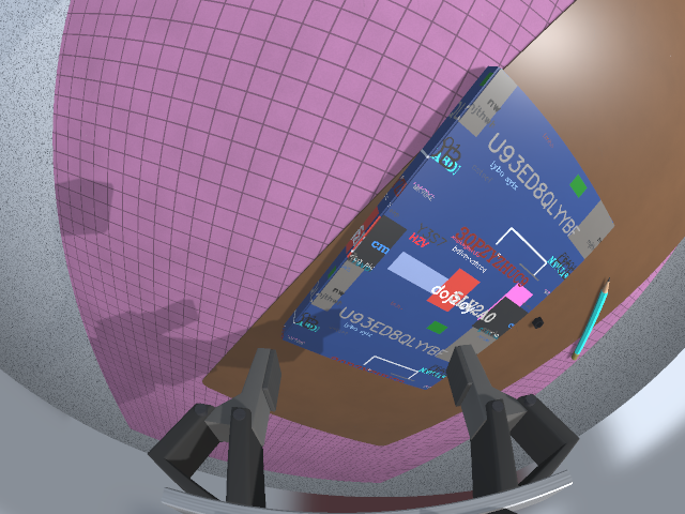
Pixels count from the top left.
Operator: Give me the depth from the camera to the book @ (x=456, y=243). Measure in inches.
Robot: Estimated at 6.5 inches.
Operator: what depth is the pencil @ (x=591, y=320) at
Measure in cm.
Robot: Somewhere near 22.5 centimeters.
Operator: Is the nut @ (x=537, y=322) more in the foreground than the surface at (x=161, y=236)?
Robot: Nope.
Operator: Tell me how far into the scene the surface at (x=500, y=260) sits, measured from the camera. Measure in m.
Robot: Roughly 0.171 meters from the viewpoint.
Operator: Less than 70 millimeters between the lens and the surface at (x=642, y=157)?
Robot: Nope.
